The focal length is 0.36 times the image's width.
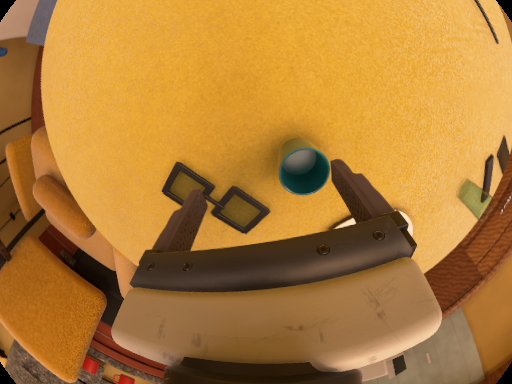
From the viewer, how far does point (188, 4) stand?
13.9cm

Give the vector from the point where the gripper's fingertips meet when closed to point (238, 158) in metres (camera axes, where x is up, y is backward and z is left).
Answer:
(0.041, -0.103, 0.032)

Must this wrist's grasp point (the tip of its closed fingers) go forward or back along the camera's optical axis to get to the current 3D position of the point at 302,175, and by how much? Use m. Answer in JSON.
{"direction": "forward", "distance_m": 0.098}

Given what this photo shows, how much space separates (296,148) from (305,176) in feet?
0.212

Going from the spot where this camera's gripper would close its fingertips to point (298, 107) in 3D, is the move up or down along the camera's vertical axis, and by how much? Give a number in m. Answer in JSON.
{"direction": "up", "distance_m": 0.101}

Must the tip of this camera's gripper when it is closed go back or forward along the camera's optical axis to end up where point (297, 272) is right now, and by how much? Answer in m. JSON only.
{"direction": "back", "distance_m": 0.101}

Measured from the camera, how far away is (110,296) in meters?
0.742

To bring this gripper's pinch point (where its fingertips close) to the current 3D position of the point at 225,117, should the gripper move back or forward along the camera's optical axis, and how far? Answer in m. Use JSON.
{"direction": "forward", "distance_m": 0.073}

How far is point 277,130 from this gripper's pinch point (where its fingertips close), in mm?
111

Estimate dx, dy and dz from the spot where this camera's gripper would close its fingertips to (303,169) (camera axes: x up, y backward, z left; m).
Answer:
(0.025, -0.097, -0.058)

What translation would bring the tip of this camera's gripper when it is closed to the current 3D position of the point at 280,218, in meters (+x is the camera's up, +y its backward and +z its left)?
(-0.051, -0.155, -0.034)

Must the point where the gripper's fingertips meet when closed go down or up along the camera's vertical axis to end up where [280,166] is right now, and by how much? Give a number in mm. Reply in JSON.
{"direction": "up", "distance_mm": 22}

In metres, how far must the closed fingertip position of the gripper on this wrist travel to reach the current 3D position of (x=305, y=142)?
0.092

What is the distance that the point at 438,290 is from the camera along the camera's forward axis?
79.1 centimetres

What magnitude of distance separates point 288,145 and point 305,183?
5.4 centimetres

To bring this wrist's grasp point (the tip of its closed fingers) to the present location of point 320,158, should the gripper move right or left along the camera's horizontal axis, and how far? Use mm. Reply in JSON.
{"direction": "right", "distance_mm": 73}

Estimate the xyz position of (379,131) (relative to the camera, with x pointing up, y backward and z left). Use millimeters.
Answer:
(89, -219, -181)

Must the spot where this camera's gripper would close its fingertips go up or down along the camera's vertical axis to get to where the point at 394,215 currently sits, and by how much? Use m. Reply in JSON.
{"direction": "down", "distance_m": 0.017}

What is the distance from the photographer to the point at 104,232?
368mm

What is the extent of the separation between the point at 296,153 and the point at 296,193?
0.188ft
